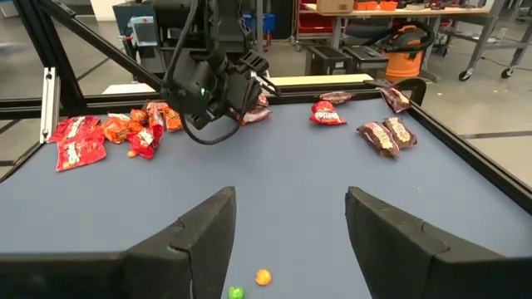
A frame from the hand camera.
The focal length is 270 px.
### Quick sanity check: is the orange-red candy @ 263,278 closer than 0.1m to the end effector tips? (yes/no)
no

